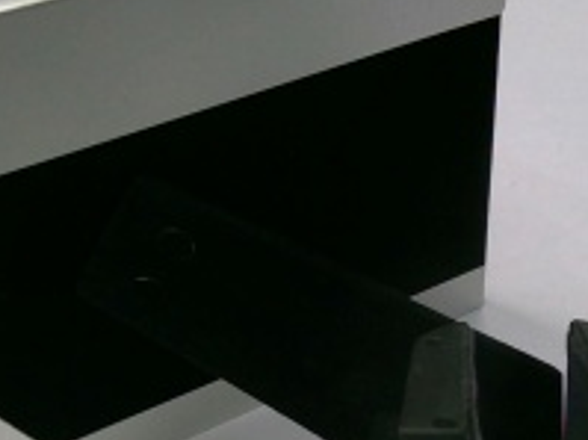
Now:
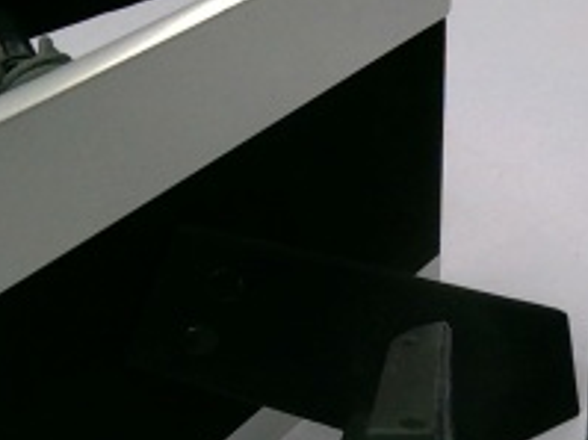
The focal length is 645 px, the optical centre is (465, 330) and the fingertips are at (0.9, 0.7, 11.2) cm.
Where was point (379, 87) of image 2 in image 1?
[405, 75]
